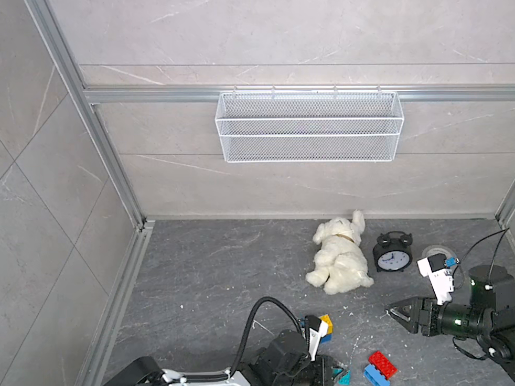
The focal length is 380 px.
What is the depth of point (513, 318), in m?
0.601
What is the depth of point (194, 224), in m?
1.220
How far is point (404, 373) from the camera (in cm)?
91.0
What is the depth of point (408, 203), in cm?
123.6
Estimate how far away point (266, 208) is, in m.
1.250
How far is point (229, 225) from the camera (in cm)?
121.9
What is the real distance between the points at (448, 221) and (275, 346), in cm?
81.0
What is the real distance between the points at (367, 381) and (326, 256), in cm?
31.9
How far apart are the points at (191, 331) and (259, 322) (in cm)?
17.4
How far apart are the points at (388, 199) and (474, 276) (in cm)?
63.8
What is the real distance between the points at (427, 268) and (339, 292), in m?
0.368
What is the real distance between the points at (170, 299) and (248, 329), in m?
0.439
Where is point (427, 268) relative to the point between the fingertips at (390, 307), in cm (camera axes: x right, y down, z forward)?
5.7, -8.1, -5.3
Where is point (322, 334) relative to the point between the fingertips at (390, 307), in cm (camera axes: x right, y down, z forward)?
-13.2, 6.4, 4.4
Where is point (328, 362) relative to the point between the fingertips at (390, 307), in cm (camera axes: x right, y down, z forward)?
-12.5, 10.7, -0.8
